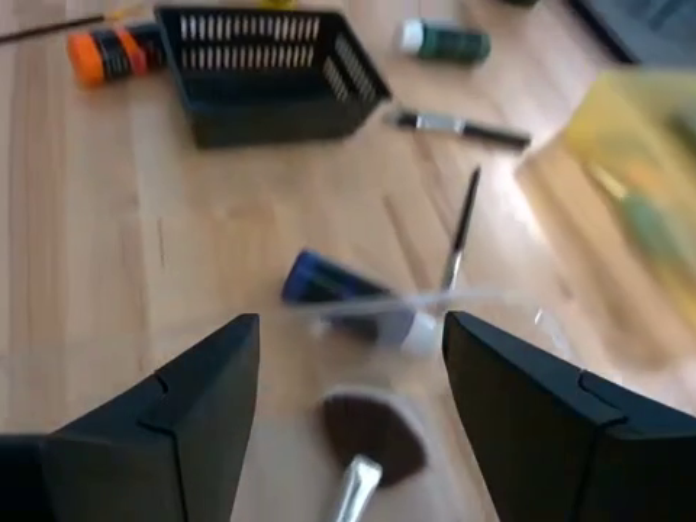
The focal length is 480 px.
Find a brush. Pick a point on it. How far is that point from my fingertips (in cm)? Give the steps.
Where the fingertips would meet: at (364, 340), depth ≈ 10.9 cm
Brush: at (373, 429), depth ≈ 25.5 cm
Ahead = object depth - fingertip depth = 25.5 - 10.9 = 14.6 cm
Right of the fingertips ≈ 1.9 cm
Down from the fingertips ≈ 7.3 cm
Total distance = √(ahead² + right² + down²) = √(14.6² + 1.9² + 7.3²) = 16.4 cm
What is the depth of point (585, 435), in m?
0.064
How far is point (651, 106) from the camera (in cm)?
49.5
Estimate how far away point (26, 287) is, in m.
0.263
